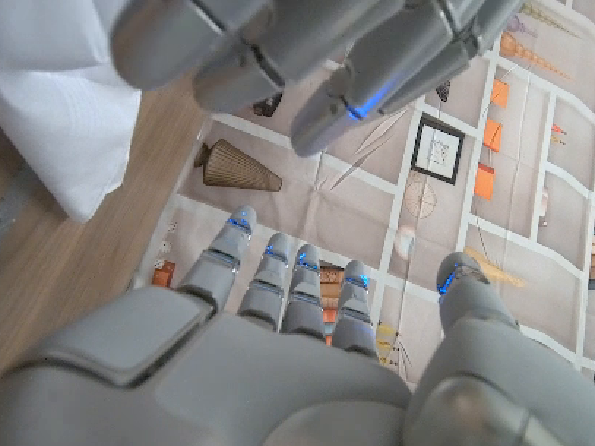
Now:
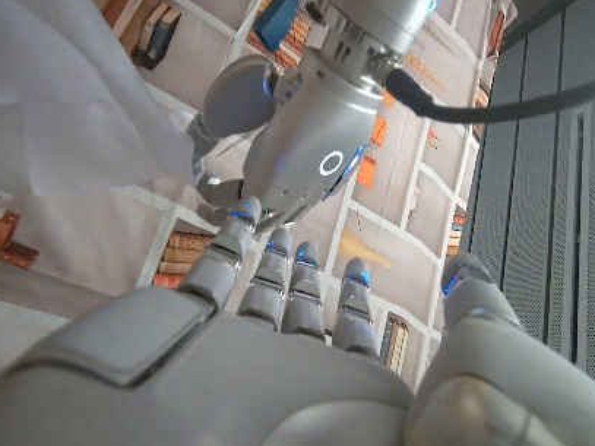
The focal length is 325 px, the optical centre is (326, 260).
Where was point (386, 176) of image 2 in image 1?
[508, 183]
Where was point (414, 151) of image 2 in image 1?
[537, 151]
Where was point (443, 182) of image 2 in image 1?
[577, 180]
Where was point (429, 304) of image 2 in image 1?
[574, 326]
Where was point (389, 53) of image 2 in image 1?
moved
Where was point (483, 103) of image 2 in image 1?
out of view
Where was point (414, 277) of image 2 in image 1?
[552, 295]
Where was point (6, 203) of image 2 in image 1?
[165, 255]
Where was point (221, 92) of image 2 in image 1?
moved
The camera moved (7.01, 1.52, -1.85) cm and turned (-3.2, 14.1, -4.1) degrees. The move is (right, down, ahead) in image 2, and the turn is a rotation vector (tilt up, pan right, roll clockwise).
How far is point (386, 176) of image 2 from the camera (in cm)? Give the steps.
In image 1: (508, 183)
Lens distortion: small, but non-square pixels can throw off triangulation
Depth ≈ 73.5 cm
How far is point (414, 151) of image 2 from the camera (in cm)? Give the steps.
In image 1: (537, 151)
Lens distortion: small, but non-square pixels can throw off triangulation
Depth ≈ 78.3 cm
